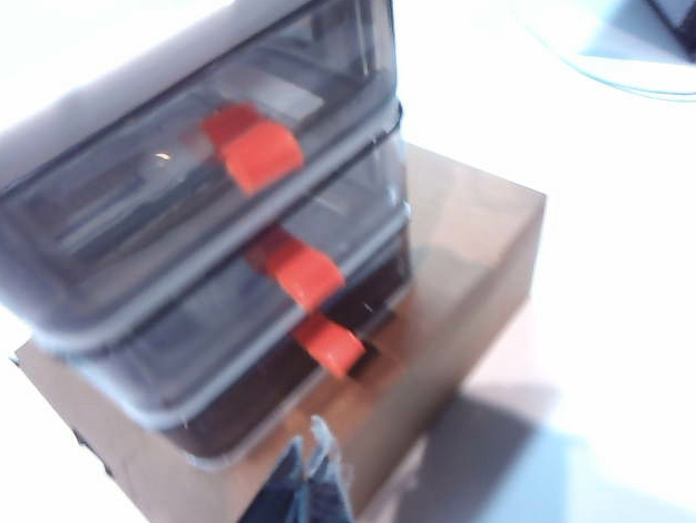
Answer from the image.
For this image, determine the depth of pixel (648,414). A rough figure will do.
27 cm
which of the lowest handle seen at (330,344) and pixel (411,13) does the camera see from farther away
Pixel (411,13)
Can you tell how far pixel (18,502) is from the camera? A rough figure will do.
30 cm
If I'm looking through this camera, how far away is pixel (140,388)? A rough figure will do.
15 cm
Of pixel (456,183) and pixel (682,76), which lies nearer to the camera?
Pixel (456,183)
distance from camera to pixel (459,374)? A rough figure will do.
28 cm
